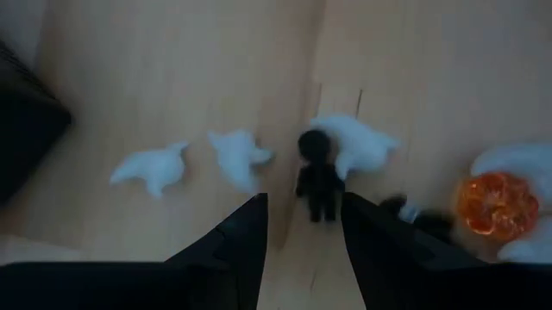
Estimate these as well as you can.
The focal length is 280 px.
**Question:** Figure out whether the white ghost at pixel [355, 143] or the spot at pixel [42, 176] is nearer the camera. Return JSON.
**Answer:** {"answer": "white ghost at pixel [355, 143]"}

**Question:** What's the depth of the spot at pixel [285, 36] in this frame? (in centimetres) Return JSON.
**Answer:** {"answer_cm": 12}

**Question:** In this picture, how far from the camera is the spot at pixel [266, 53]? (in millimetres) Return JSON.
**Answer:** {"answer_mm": 119}

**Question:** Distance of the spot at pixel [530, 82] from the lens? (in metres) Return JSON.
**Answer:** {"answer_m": 0.10}

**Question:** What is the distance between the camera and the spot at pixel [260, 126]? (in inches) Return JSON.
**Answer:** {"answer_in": 5}

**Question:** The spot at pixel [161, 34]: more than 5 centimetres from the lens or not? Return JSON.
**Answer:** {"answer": true}

